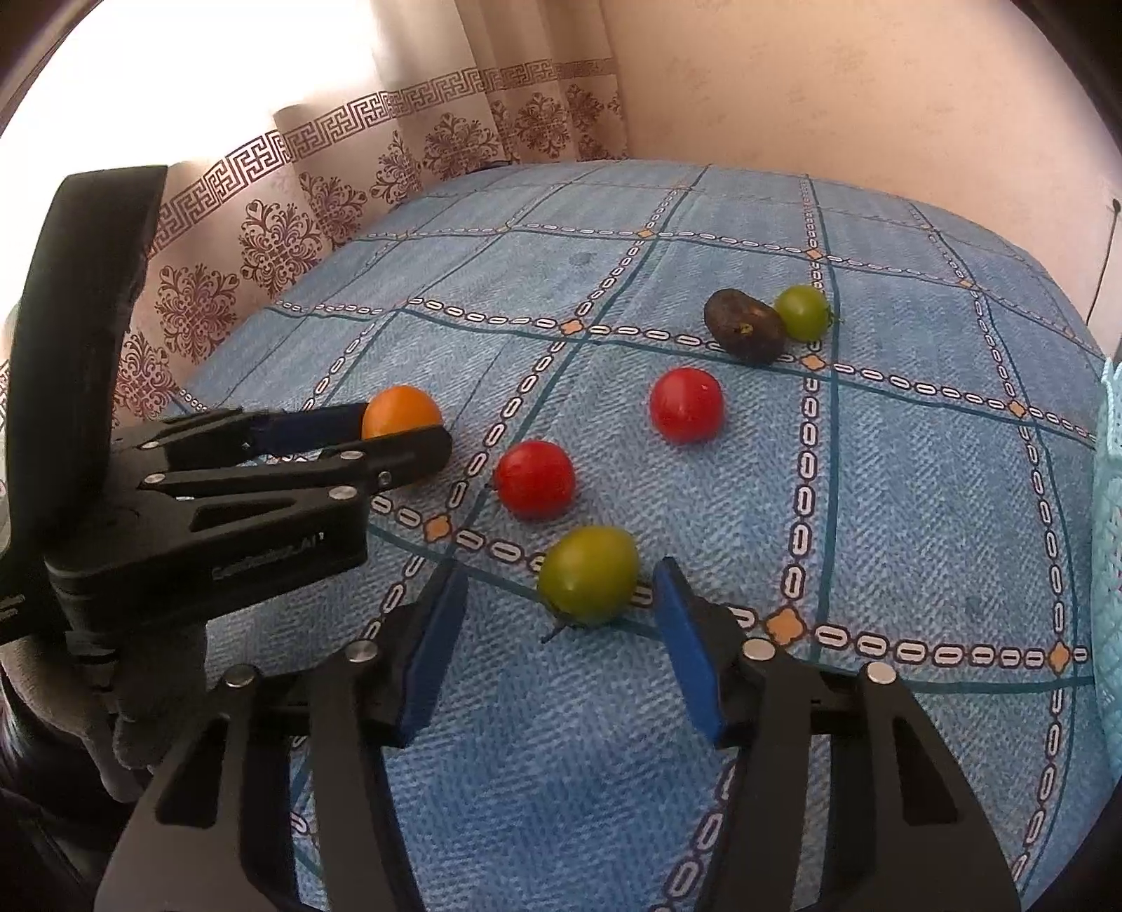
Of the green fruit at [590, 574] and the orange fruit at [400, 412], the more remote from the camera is the orange fruit.
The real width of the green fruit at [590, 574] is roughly 1.1 inches.
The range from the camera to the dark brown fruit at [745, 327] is 6.5 inches.
